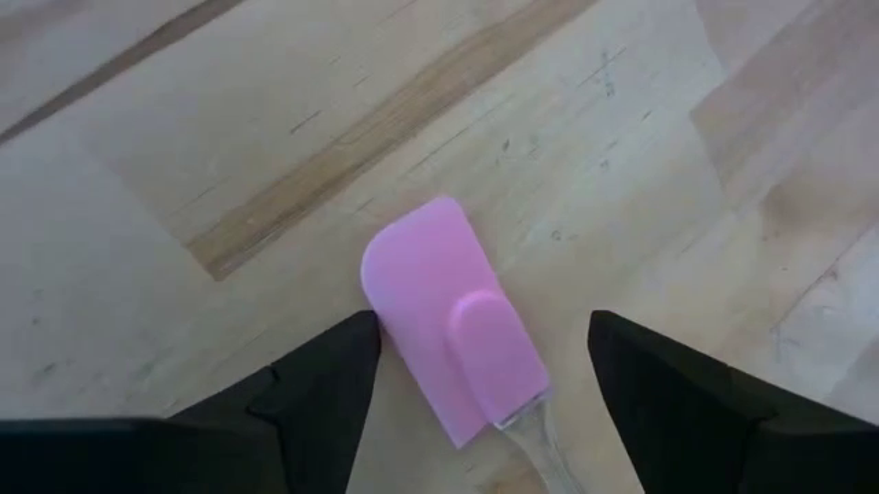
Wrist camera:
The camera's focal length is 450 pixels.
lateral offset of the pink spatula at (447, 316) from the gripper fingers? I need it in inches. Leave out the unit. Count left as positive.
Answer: 0.4
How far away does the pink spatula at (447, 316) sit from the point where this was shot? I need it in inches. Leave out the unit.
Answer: 4.5
